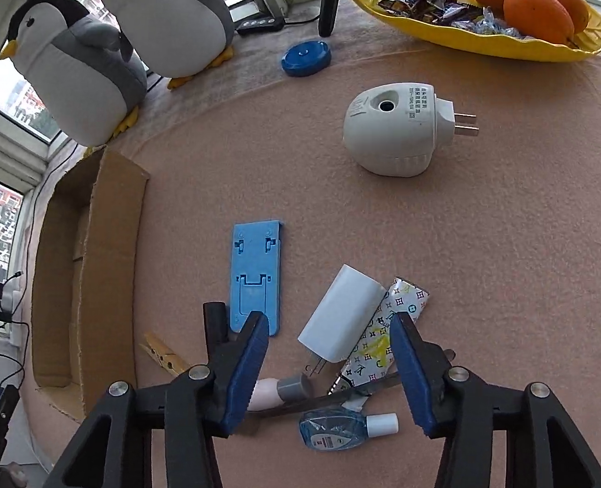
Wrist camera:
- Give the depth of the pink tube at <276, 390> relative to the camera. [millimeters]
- 154 millimeters from the camera.
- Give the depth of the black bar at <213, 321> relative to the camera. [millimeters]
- 184 millimeters from the camera.
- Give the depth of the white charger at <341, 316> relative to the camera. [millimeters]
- 134 millimeters from the camera.
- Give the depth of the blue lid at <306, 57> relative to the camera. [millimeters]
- 228 millimeters from the camera.
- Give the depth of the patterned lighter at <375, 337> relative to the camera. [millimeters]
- 147 millimeters from the camera.
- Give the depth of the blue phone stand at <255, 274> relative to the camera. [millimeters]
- 190 millimeters from the camera.
